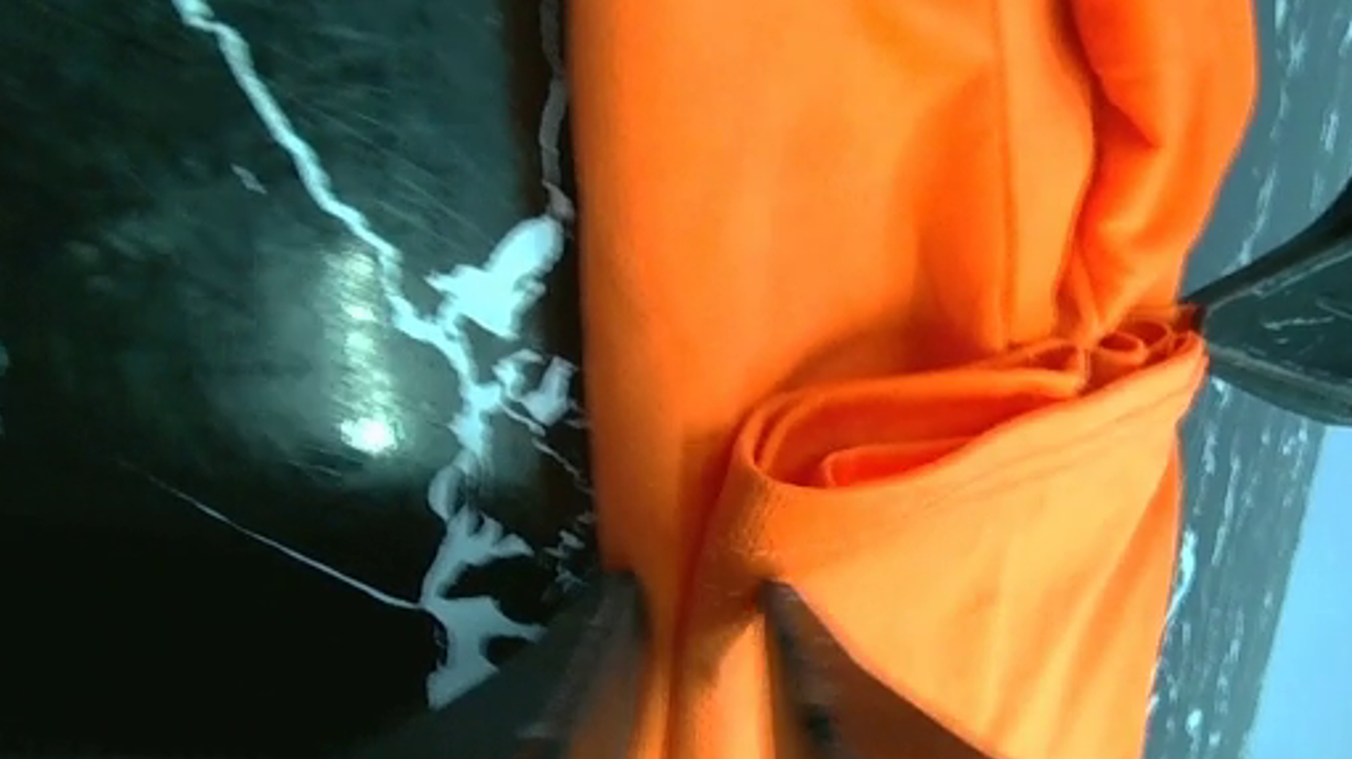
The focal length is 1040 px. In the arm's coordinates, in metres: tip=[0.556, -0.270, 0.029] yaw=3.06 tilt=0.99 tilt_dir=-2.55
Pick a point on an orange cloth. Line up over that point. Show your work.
Orange cloth: pixel (916, 88)
Spot straight below the gripper: (691, 608)
Error right in the image ≈ 0.056 m
Error up in the image ≈ 0.073 m
Image right, in the arm's axes = (cos(yaw), sin(yaw)) = (cos(3.06), sin(3.06)) = (-0.997, 0.082)
Image up, in the arm's axes = (-sin(yaw), cos(yaw)) = (-0.082, -0.997)
Move = error right * image right + error up * image up = 0.056 * (-0.997, 0.082) + 0.073 * (-0.082, -0.997) = (-0.062, -0.068) m
Goal = tip + move = (0.556, -0.270) + (-0.062, -0.068) = (0.494, -0.338) m
Length of the move = sqrt((-0.062)^2 + (-0.068)^2) = 0.092 m
Already lined up (within 0.02 m)? 0.092 >= 0.02, so no
